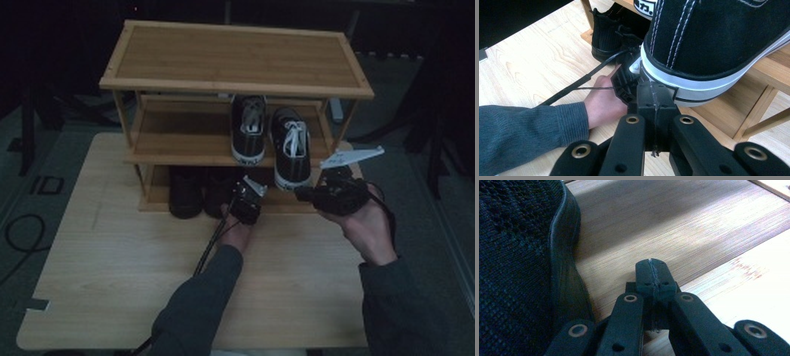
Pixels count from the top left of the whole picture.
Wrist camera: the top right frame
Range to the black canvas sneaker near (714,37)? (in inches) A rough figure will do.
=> 4 inches
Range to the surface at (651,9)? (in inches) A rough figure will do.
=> 7 inches
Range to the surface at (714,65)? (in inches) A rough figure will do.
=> 4 inches
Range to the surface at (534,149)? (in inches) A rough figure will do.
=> 9 inches
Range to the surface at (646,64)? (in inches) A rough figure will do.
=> 5 inches
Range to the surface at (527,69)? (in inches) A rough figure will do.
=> 16 inches
